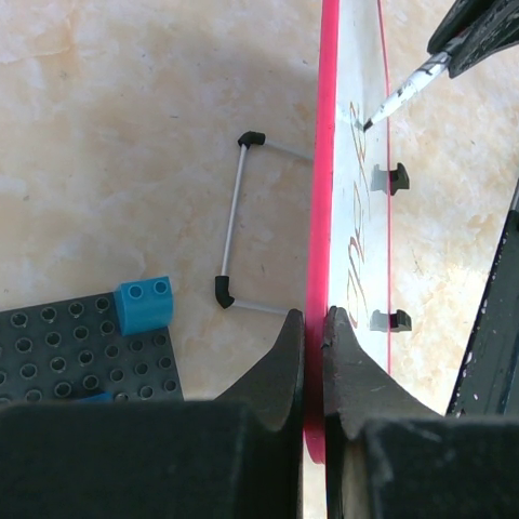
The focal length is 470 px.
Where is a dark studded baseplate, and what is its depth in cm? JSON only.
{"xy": [25, 351], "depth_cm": 28.2}
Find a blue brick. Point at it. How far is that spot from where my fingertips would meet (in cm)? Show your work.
Where the fingertips would meet: pixel (317, 320), depth: about 14.9 cm
Blue brick: pixel (144, 303), depth: about 29.9 cm
Ahead = object depth - fingertip depth = 29.9 - 14.9 = 15.0 cm
Right of the fingertips: about -11.1 cm
Down from the fingertips: about 0.9 cm
Straight-line distance = sqrt(ahead^2 + right^2 + down^2) = sqrt(15.0^2 + (-11.1)^2 + 0.9^2) = 18.7 cm
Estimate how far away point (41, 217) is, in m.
0.316
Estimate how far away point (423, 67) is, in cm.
24.7
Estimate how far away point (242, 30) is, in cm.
43.8
